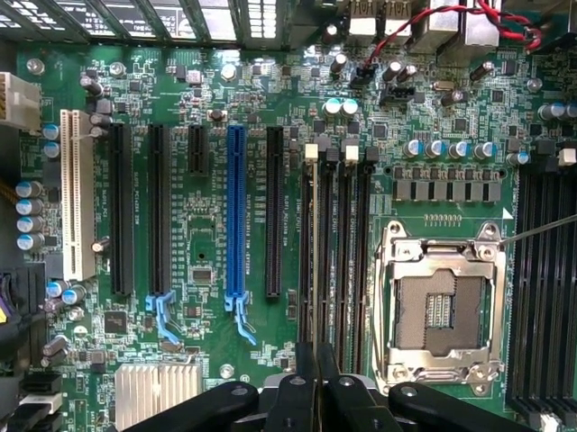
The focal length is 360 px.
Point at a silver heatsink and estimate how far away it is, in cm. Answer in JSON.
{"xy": [149, 389], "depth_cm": 19.3}
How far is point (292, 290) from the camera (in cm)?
20.1
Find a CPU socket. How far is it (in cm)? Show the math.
Position in the image: (439, 288)
Edges: (436, 382), (440, 239)
Span in pixels = √((440 - 436)² + (382 - 239)²) = 143 px
Actual span ≈ 8.4 cm
Depth = focal length × actual span / span in pixels = 360 × 8.4 / 143 = 21.1 cm
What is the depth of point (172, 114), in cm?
19.1
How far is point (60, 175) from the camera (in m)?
0.187
